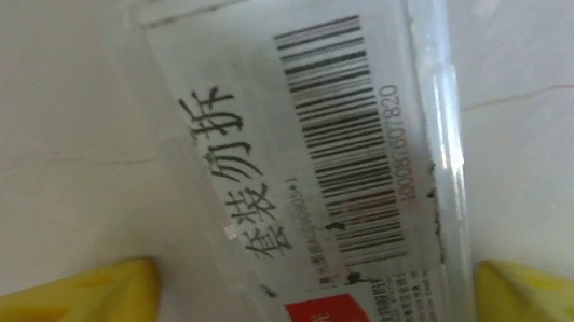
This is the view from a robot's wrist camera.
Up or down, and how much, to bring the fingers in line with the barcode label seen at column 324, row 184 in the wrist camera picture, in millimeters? On the wrist cam picture, the barcode label seen at column 324, row 184 is away from where the fingers aim, vertically, by 29 mm up.
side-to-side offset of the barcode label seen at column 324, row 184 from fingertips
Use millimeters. The lateral move that lines the hand up with the barcode label seen at column 324, row 184 is 1 mm right.
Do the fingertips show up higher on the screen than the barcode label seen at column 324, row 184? No.
